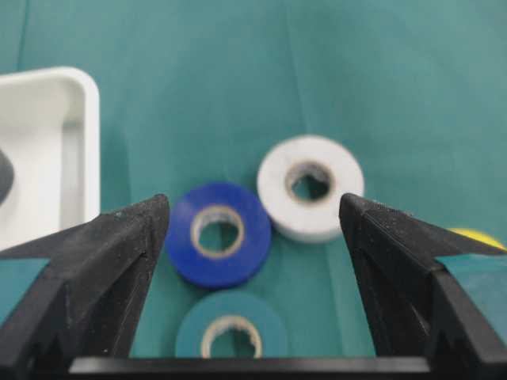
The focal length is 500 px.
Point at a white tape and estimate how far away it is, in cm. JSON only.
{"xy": [306, 221], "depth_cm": 35.2}
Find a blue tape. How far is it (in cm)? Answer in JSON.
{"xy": [208, 272], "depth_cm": 33.9}
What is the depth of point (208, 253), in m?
0.346
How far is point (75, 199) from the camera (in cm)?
38.7
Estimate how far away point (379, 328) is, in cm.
13.2
